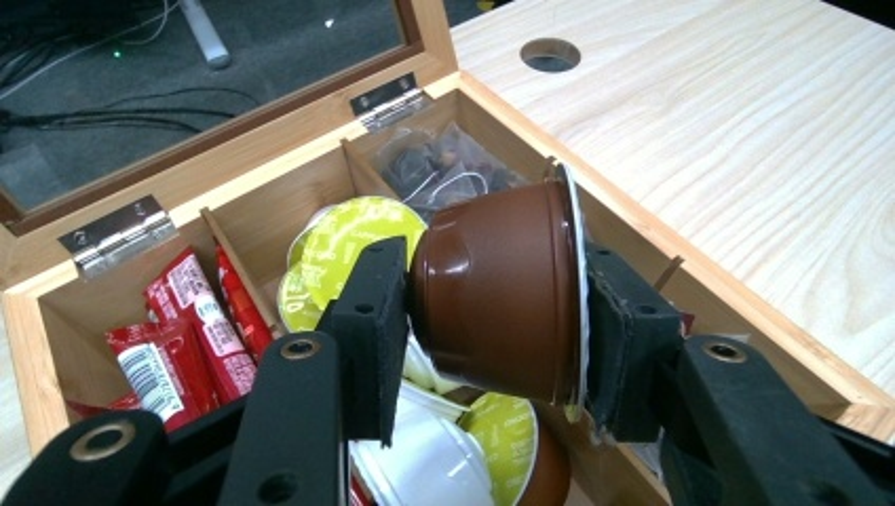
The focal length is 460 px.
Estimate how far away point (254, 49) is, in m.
1.529
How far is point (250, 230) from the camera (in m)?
0.217
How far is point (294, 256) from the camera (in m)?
0.215
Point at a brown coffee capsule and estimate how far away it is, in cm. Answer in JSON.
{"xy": [497, 287], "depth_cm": 8.4}
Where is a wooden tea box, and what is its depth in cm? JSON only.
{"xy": [64, 317], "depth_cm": 18.6}
